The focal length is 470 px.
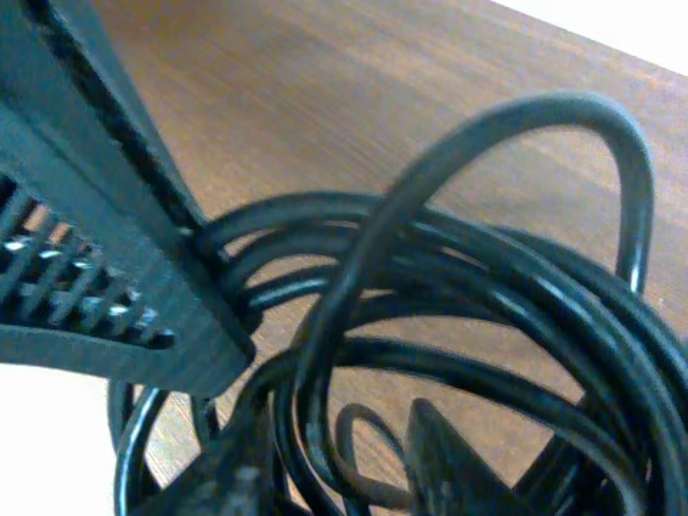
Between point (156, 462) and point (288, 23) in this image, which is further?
point (288, 23)

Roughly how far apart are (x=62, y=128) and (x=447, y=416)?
24.5 centimetres

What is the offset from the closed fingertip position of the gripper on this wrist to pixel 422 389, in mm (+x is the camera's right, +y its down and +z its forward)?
(46, 42, 178)

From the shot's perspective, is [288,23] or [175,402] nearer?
[175,402]

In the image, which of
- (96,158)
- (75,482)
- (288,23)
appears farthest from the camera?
(288,23)

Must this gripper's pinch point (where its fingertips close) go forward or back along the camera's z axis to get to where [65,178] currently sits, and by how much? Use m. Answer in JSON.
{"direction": "back", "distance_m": 0.028}

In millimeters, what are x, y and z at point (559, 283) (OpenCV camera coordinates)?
(40, 5, 86)

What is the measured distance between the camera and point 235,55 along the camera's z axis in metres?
0.47

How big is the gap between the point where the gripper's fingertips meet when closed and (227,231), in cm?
4.7

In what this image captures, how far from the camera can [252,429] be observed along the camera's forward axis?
78 mm

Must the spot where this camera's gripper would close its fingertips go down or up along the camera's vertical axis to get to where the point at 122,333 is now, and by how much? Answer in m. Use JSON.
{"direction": "up", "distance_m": 0.020}

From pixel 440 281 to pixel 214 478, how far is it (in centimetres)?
5.2

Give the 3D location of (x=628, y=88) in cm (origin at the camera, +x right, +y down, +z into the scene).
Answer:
(23.8, -14.2, 38.5)

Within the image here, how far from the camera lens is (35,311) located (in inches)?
3.28

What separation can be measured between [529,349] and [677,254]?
0.401 feet

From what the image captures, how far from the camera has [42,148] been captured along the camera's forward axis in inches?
2.51

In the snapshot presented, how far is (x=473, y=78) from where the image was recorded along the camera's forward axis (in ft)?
1.36

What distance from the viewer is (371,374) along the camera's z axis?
0.28 m

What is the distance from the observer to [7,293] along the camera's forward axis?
0.264ft

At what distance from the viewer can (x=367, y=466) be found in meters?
0.07

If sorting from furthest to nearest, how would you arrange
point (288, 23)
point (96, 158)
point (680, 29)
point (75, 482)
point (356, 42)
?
1. point (288, 23)
2. point (356, 42)
3. point (680, 29)
4. point (75, 482)
5. point (96, 158)

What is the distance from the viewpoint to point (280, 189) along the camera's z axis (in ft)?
1.21

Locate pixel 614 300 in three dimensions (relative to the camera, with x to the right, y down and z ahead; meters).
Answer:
(0.052, 0.008, 0.089)

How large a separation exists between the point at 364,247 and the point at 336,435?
33mm

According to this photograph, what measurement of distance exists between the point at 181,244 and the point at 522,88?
38.6 centimetres

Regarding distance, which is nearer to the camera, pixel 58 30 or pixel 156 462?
pixel 58 30

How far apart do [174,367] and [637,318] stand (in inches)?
3.58
